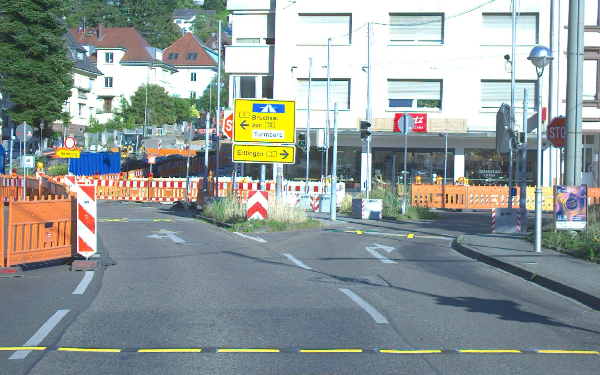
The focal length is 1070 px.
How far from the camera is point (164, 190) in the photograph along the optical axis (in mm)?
46068

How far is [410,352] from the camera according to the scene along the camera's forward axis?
30.4ft

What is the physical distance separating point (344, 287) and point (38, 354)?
19.7 ft

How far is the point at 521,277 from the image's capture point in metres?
16.0

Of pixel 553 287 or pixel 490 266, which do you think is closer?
pixel 553 287

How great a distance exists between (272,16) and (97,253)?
35.3 meters

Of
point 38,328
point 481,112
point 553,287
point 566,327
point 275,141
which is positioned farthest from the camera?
point 481,112

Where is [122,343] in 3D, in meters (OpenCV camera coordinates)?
(-1.57, 1.42, 9.52)

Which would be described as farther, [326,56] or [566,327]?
[326,56]

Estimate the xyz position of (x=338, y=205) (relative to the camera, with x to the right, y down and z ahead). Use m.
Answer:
(1.42, 0.76, 36.95)

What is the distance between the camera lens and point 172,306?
1190 centimetres

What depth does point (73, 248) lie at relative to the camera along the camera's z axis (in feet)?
54.6

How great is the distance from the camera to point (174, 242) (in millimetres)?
22010

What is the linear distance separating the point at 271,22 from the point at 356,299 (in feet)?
128

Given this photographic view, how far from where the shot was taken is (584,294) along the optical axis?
13.4 meters

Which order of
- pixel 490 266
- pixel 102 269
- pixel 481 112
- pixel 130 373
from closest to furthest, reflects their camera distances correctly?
pixel 130 373
pixel 102 269
pixel 490 266
pixel 481 112

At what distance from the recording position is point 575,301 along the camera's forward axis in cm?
1321

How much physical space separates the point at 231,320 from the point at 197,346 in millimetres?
1476

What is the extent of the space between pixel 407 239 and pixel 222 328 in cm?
1432

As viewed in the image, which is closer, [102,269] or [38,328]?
[38,328]

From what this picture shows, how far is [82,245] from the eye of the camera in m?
16.8

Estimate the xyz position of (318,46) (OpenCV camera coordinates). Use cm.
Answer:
(94, -632, 4954)

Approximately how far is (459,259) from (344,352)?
420 inches
